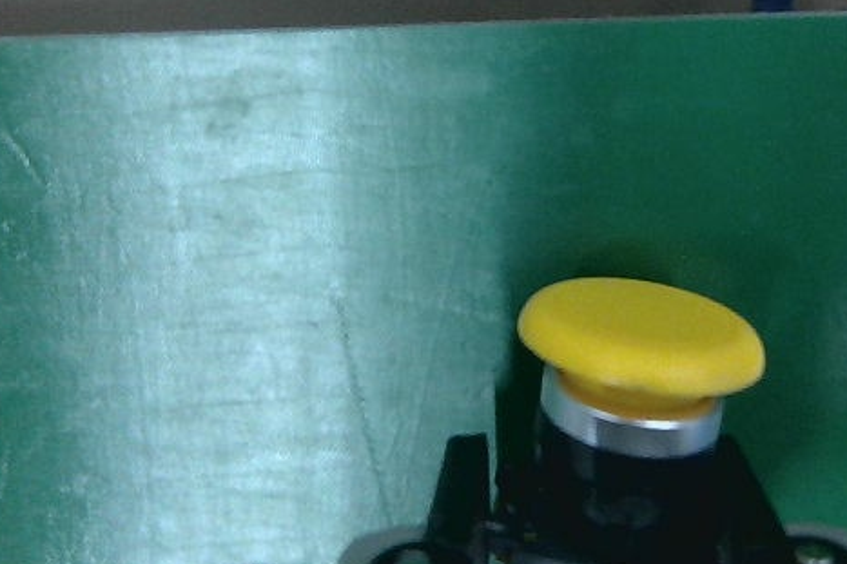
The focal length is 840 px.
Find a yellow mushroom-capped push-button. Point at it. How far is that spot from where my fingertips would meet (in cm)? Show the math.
Where the fingertips would meet: at (591, 492), depth ≈ 16.0 cm
Yellow mushroom-capped push-button: at (642, 350), depth ≈ 13.9 cm
Forward = object depth − fingertip depth = 13.9 − 16.0 = -2.1 cm
Right of the fingertips ≈ 0.7 cm
Down from the fingertips ≈ -3.1 cm
Total distance = √(forward² + right² + down²) = √((-2.1)² + 0.7² + (-3.1)²) = 3.8 cm
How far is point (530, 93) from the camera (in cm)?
15.8
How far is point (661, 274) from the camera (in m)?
0.16
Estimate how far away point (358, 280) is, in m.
0.17
